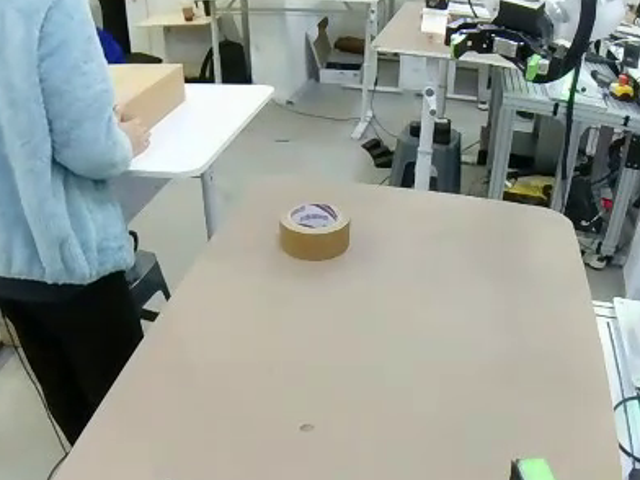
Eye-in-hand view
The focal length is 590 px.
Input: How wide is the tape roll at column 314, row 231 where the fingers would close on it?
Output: 0.11 m
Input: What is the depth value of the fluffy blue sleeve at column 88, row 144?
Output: 0.78 m
